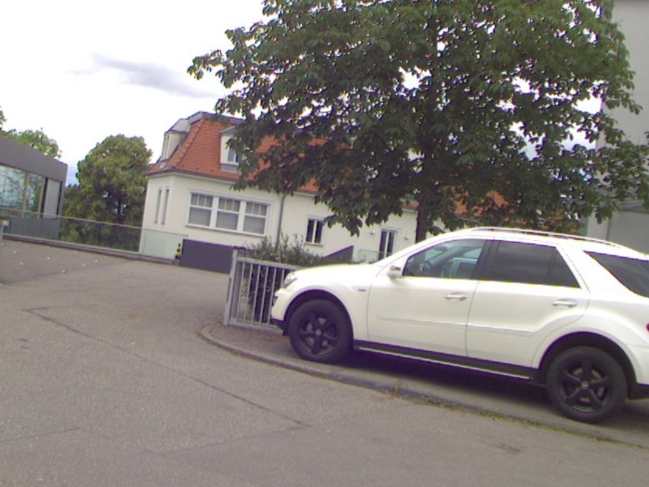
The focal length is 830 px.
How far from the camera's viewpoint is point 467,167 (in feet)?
43.2

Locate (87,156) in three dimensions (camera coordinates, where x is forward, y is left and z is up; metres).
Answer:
(69.11, 20.38, 7.19)

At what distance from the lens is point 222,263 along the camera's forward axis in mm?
28808

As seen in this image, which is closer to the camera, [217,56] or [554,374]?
[554,374]

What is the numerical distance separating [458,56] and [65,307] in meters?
7.13

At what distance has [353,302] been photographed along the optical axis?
9687mm

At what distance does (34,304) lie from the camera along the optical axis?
12190 mm

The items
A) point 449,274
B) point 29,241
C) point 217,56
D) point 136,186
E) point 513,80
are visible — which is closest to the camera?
point 449,274

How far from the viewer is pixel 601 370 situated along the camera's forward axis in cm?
915

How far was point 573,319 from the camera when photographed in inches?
346

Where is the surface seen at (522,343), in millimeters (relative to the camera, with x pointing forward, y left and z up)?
(8996, -2000, -989)

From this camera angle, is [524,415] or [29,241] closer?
[524,415]

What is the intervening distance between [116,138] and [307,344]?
210ft

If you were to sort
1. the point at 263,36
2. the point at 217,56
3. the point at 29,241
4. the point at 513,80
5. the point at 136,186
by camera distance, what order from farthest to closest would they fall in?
the point at 136,186 → the point at 29,241 → the point at 217,56 → the point at 513,80 → the point at 263,36

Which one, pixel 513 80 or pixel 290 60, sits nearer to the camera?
pixel 513 80

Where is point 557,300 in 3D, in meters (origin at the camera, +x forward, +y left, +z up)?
(8.89, -2.33, -0.54)

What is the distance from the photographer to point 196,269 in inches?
1126

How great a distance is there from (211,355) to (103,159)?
6473cm

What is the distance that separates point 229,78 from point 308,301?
5.01 meters

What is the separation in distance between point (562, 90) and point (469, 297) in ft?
14.0

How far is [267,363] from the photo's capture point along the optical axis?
31.4 ft

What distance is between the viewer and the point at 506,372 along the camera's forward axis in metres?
8.99

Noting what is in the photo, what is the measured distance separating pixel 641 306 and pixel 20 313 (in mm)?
7519
